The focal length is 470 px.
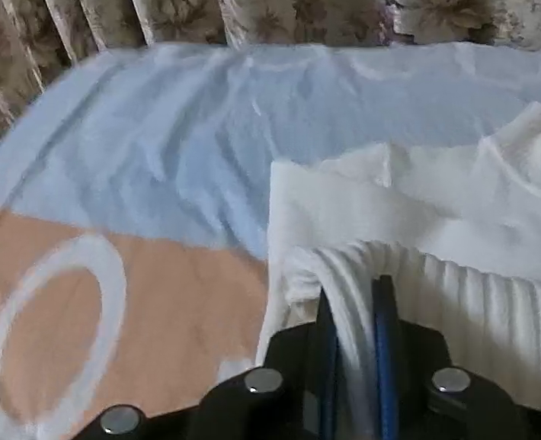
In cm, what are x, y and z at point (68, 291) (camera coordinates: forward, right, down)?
(28.0, -13.1, 4.8)

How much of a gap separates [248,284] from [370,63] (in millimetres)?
229

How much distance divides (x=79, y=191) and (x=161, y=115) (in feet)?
0.31

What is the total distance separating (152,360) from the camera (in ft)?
0.78

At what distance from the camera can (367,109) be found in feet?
1.11

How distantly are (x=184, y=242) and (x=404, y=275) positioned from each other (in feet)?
0.60

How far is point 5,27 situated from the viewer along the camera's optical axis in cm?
76.1

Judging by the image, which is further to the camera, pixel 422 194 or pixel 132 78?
pixel 132 78

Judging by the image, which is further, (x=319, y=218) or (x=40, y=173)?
(x=40, y=173)

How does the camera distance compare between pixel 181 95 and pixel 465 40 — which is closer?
pixel 181 95

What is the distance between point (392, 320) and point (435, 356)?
14mm

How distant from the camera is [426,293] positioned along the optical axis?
0.13 metres

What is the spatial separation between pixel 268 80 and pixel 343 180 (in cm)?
18.2

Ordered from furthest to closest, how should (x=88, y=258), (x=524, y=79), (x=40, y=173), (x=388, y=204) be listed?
1. (x=40, y=173)
2. (x=524, y=79)
3. (x=88, y=258)
4. (x=388, y=204)

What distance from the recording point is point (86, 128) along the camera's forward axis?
0.39m

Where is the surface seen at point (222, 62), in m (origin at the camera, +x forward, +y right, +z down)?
(0.417, -0.048, -0.144)

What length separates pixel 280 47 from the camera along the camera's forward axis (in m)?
0.42

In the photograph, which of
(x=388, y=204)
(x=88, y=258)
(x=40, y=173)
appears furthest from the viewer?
(x=40, y=173)

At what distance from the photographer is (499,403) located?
0.223 ft

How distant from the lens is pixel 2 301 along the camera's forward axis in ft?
0.93

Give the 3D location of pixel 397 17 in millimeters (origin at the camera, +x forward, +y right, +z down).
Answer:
(562, 163, -266)

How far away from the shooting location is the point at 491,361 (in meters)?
0.12

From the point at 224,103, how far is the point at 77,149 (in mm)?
134
